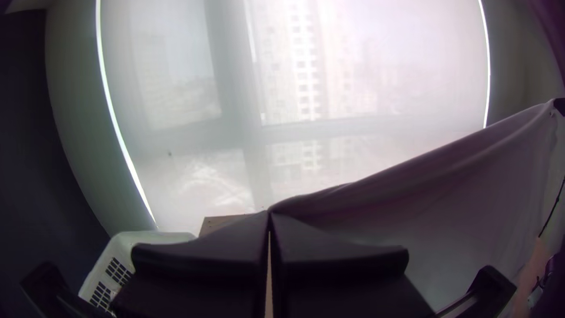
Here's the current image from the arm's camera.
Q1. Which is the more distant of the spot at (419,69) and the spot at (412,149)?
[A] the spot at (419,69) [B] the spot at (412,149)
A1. B

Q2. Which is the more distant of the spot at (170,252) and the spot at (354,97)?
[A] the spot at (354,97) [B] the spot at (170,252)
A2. A

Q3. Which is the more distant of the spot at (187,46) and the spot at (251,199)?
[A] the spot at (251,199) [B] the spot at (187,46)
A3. A

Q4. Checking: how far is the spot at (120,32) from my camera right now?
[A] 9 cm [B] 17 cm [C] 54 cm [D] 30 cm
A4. C

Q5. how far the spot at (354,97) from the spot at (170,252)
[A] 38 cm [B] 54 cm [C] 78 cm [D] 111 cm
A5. C

